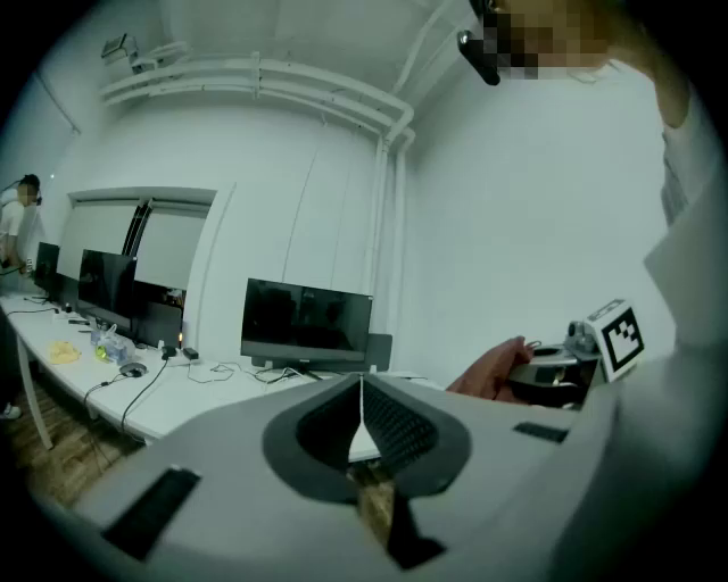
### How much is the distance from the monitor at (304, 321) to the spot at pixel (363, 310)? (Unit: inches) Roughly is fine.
About 12 inches

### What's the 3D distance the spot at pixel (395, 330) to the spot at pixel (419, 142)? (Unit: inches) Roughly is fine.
About 80 inches

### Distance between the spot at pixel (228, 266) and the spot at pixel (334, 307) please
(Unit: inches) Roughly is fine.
About 28 inches

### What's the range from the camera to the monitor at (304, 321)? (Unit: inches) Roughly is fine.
About 31 inches

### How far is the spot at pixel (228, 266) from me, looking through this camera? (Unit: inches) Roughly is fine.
About 34 inches

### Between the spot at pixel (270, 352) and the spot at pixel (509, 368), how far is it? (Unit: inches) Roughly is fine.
About 34 inches

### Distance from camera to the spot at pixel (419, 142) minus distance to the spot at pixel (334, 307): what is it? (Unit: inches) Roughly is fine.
About 28 inches

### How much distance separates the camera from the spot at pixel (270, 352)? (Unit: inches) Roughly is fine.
About 28 inches

